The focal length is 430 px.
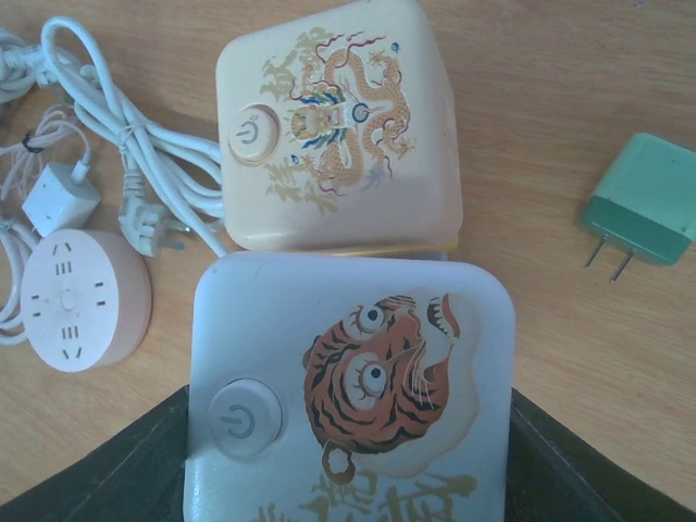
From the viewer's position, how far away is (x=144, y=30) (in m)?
0.312

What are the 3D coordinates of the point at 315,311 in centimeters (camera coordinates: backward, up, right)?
(-7.4, -0.9, -0.5)

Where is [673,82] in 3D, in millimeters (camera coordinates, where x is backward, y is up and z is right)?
(-194, 81, 151)

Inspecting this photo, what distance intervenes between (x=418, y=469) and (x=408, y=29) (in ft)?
0.289

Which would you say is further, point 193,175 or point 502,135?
point 193,175

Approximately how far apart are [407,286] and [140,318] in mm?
272

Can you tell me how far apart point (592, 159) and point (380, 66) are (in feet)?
0.519

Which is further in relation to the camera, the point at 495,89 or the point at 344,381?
the point at 495,89

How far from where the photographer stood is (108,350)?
284mm

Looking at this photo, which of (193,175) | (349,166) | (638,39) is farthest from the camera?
(193,175)

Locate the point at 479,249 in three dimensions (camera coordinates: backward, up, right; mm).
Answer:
(-224, 4, 70)

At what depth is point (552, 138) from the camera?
21.2 centimetres

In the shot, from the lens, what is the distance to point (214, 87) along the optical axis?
287mm

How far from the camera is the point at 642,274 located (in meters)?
0.197

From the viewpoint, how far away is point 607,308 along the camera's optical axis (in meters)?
0.202

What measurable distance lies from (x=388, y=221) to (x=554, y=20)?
0.188 m

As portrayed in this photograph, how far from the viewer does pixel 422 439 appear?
72 mm

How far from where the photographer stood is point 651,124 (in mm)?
197

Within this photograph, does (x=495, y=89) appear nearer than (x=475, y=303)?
No

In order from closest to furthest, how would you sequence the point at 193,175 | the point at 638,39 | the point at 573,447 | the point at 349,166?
the point at 573,447
the point at 349,166
the point at 638,39
the point at 193,175

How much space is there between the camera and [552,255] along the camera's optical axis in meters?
0.211

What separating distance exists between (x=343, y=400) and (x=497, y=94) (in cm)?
20.2

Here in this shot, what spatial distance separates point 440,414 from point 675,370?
0.597 ft
